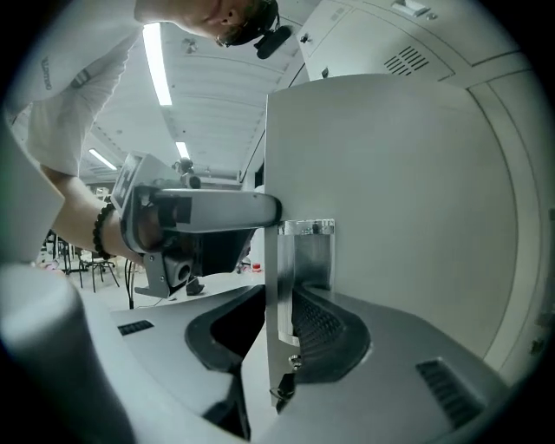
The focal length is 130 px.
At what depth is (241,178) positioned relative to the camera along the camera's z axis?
4140 millimetres

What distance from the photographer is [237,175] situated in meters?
4.177

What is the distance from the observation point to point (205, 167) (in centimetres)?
341.4

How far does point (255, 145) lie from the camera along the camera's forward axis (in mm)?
2552

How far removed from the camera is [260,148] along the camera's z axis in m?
2.571

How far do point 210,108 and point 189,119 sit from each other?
0.484m

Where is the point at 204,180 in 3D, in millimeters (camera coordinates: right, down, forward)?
(-2388, -1328, 3838)

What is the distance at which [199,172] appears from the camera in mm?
3531

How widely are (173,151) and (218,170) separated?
1.437m

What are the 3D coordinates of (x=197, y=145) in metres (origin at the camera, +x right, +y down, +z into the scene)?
(-1.833, -1.743, 2.466)

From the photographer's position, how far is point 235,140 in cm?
251.1

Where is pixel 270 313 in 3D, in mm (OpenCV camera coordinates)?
(-6, 80, 101)

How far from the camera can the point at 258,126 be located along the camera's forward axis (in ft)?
7.128

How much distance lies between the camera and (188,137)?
2177 millimetres
